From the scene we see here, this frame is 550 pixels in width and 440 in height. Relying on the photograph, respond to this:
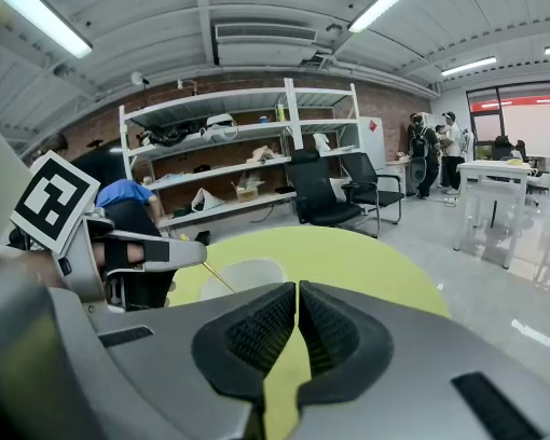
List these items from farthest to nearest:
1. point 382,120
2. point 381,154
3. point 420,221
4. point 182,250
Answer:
point 382,120
point 381,154
point 420,221
point 182,250

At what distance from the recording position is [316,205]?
1761mm

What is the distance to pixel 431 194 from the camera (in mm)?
2506

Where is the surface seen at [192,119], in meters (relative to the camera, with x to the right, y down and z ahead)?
(-1.235, -1.412, 2.013)

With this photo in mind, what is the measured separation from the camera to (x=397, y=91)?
8.585ft

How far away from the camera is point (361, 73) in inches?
83.04

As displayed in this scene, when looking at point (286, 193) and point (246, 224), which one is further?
point (246, 224)

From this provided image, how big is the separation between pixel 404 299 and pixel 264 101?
2.546 m

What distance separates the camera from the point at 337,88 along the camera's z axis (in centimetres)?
237.3

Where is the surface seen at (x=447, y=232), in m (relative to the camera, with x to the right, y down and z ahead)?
(2.009, 0.212, 1.332)

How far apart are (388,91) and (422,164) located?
2.111 meters

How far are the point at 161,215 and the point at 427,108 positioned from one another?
6986mm

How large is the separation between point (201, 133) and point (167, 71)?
4.744 feet

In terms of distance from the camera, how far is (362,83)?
2427mm

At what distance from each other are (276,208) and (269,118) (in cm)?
149.1

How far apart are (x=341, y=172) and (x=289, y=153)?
106.0 cm

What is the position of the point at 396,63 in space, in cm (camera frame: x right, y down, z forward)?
(254.0, -336.9, 198.8)

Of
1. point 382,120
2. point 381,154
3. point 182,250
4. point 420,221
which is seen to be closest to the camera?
point 182,250

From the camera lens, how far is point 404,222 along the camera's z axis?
1842 mm

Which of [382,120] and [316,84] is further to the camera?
[382,120]

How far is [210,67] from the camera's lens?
5.875 feet

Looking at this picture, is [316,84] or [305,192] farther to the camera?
[316,84]

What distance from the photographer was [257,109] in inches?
86.29
